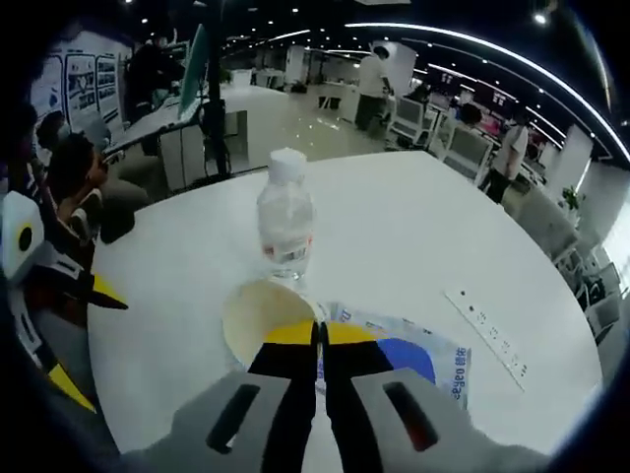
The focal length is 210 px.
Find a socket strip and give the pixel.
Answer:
(487, 325)

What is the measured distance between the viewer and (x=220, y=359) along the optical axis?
0.639 feet

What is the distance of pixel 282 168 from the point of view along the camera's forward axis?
183 millimetres

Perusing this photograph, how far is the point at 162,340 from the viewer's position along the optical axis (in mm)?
189

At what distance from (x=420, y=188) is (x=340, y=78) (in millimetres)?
4921

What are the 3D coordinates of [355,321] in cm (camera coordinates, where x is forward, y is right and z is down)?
(25.6, 4.9, 11.7)

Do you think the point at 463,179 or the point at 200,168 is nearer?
the point at 463,179

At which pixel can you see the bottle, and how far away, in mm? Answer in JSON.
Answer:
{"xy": [285, 223], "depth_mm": 206}

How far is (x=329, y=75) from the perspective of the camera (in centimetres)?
402.1

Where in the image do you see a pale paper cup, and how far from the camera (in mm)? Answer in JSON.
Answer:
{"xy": [258, 318], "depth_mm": 128}

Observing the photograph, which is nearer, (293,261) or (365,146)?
(293,261)

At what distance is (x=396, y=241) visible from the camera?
0.37 metres

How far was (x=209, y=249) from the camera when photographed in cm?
30.6

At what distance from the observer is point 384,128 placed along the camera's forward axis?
298.3cm

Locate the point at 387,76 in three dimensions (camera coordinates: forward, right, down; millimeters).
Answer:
(2360, 1034, -2364)

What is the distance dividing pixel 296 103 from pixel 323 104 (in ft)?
2.12

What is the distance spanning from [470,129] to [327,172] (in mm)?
1925

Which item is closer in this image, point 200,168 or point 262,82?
point 200,168

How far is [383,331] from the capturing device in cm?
23.7

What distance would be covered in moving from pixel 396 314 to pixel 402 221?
8.65 inches
